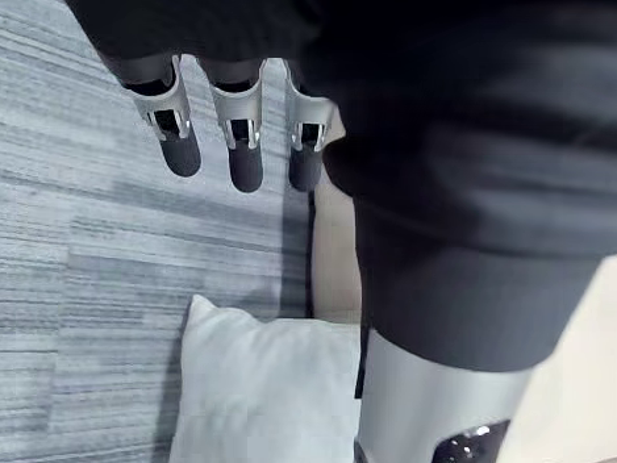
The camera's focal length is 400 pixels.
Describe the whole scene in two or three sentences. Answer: Black and silver robotic fingers hang down from the top of the view, with a large black and silver robot part filling much of the right side. Below them is a floor with grey streaks, and a plain white, soft-looking item lies at the bottom. A beige surface can be seen behind the robot part.
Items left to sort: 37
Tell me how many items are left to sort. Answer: 37 items
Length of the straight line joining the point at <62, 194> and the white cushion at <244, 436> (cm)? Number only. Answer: 38.2
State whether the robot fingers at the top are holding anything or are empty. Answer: The visible fingers are empty.
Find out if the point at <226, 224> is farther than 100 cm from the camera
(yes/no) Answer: no
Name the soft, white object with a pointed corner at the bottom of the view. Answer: It looks like a white cushion or pillow.
